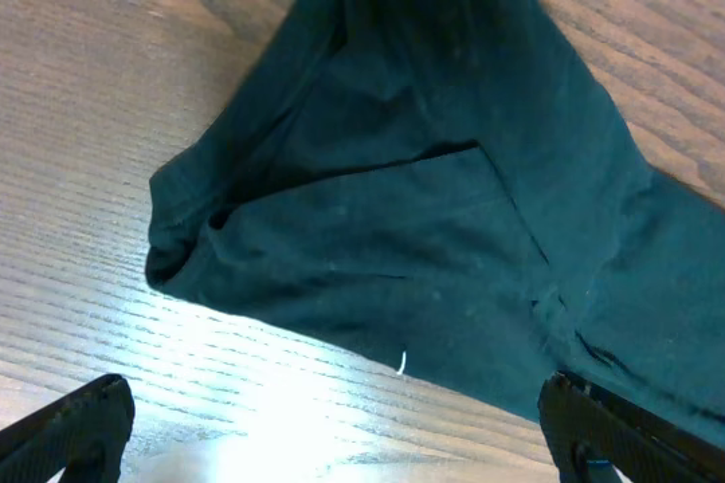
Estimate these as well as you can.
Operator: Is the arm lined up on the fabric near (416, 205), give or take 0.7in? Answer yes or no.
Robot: No
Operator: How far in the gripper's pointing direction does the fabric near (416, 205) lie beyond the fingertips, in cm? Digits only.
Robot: 12.5
